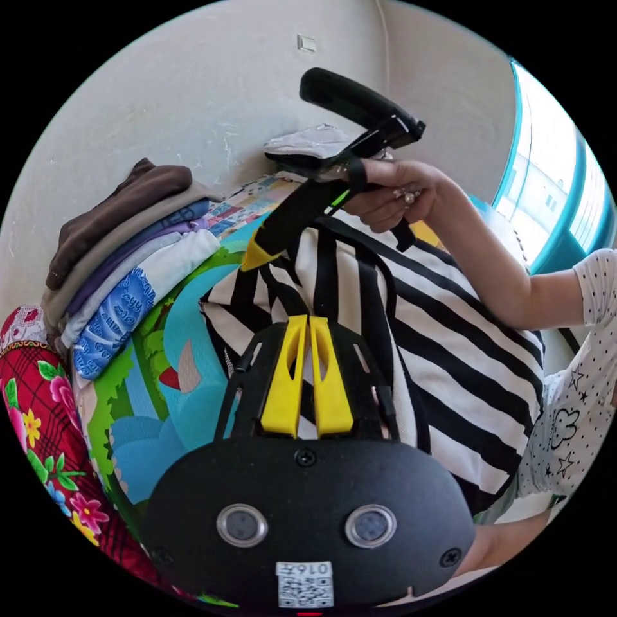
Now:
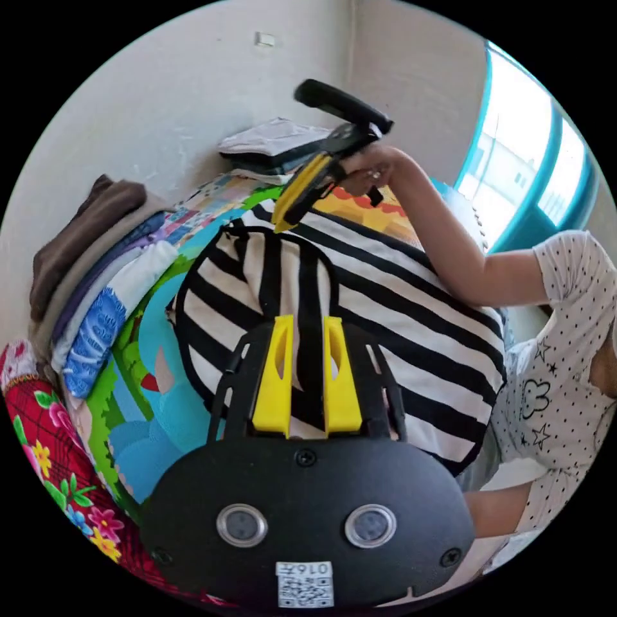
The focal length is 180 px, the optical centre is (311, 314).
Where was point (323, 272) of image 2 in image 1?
[382, 281]
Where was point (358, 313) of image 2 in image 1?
[415, 329]
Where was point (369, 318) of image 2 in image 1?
[426, 335]
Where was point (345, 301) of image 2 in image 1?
[402, 313]
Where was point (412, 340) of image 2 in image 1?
[468, 363]
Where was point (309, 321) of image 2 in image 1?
[364, 332]
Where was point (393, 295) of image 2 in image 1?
[450, 313]
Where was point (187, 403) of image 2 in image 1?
[211, 407]
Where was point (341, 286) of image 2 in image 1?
[399, 298]
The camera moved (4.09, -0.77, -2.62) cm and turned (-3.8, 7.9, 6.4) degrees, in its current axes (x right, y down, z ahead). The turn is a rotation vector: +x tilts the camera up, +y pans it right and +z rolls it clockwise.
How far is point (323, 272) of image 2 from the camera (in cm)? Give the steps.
In image 1: (382, 281)
Lens distortion: small
Without the rotation = (382, 281) rotated by (3.8, -7.9, -6.4) degrees = (351, 264)
Shift in x = 351 - 323 = 28 px
Pixels from centre = 351 - 311 = 40 px
Depth = (focal length * move right - pixels from centre * move ahead) / shift = (180 * 4.09 - 40 * (-2.62)) / 28 = (736.2 - (-104.8)) / 28 = 841 / 28 = 30.0 cm
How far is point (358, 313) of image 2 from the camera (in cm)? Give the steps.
In image 1: (415, 329)
Lens distortion: too large to triangulate
Depth by eye ≈ 26.6 cm
